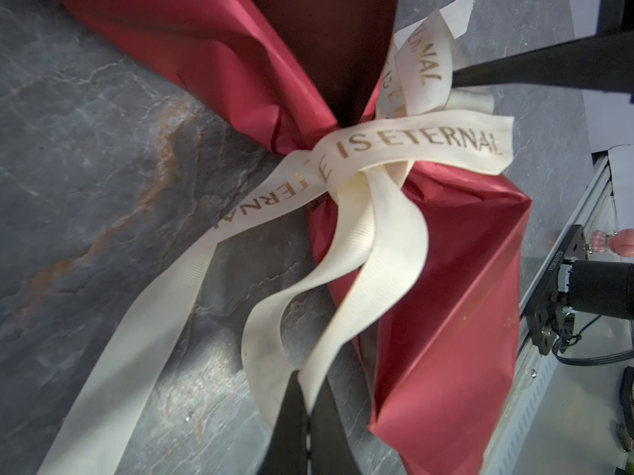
Relative to the camera, is point 435,420 farther off than point 35,420? Write 1 for yes and 0 for no.
1
Can you tell how far point 245,416 is from the camera in millimeters? Number only.
138
How far away does point 29,228 sit from the point where this was shot in millimeters? Number only.
91
If I drew a straight line from point 495,284 to point 29,228, how long would it be in millimeters? Number only.
199
How far is point 495,284 from me, looking through this camera in millimeters? Number only.
138
Let me know the depth of point 240,439. Measure in millimeters. Number only.
137
How far off is point 171,188 from whoever took this picture in millimeters? Number only.
117
Using depth, how far is point 171,188 from point 240,439 in millimeters? Number only.
122
